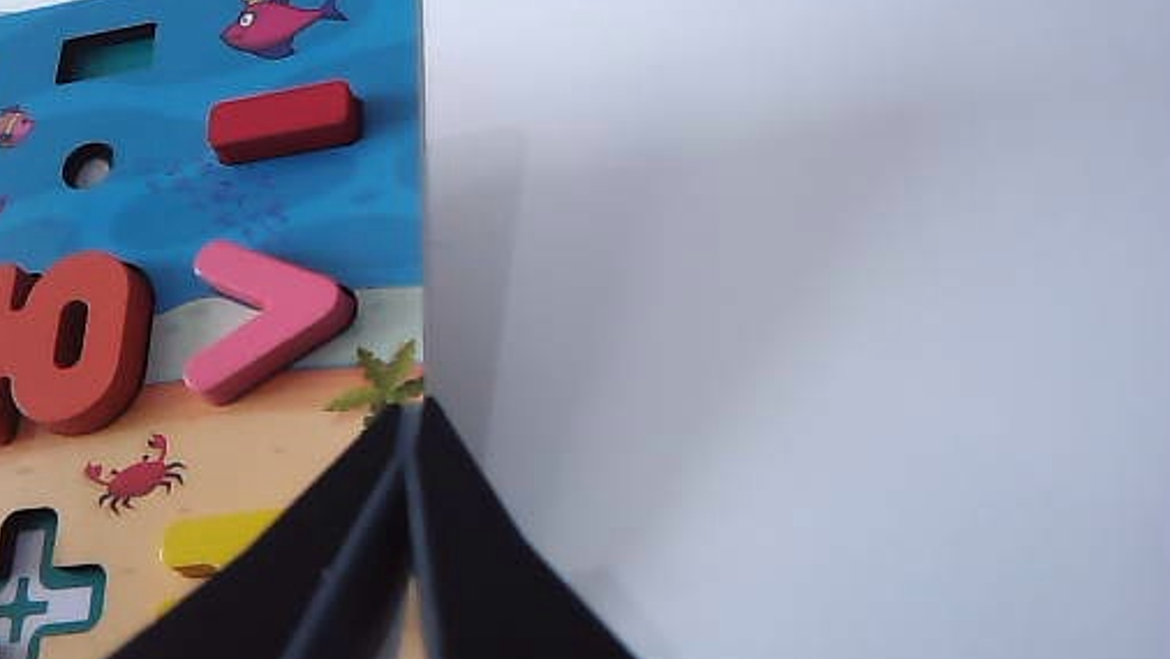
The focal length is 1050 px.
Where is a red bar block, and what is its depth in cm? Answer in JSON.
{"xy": [313, 116], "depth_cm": 22.2}
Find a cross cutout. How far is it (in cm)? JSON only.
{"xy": [31, 597], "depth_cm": 19.9}
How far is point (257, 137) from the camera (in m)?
0.223
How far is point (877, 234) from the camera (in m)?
0.250
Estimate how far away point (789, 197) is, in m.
0.267
